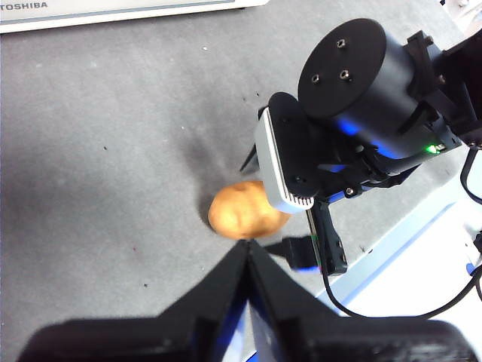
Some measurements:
the smooth orange-brown oval potato distance from fingertips: 0.218m.
